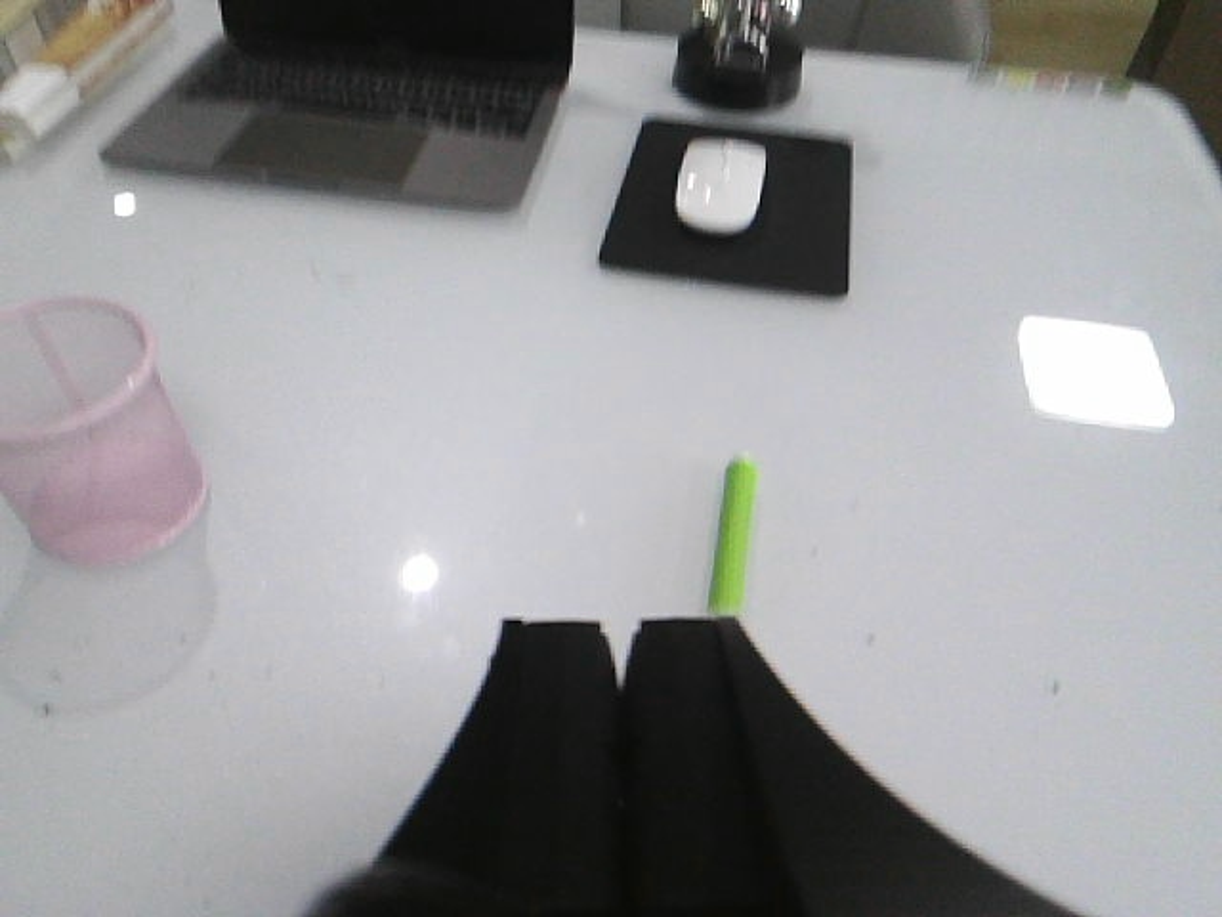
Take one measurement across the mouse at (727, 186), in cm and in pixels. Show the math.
Real size: about 5.7 cm
Endpoints: (678, 177), (760, 193)
Apparent size = sqrt((760 - 678)^2 + (193 - 177)^2) = 84 px
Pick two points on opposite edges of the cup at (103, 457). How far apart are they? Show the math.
Real size: about 12.2 cm
Endpoints: (103, 300), (103, 562)
Apparent size = 562 - 300 = 262 px
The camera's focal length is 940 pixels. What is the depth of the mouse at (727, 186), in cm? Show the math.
Distance from the camera = focal length * real size / apparent size = 940 * 5.7 / 84 = 63.8 cm
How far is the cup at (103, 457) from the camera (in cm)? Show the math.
Distance from the camera = focal length * real size / apparent size = 940 * 12.2 / 262 = 43.8 cm
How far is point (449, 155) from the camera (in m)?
0.685
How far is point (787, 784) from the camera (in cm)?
8.3
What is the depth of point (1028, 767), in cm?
39.7
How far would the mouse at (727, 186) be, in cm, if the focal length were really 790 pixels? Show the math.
Distance from the camera = focal length * real size / apparent size = 790 * 5.7 / 84 = 53.6 cm
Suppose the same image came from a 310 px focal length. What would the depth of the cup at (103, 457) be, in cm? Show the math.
Distance from the camera = focal length * real size / apparent size = 310 * 12.2 / 262 = 14.4 cm
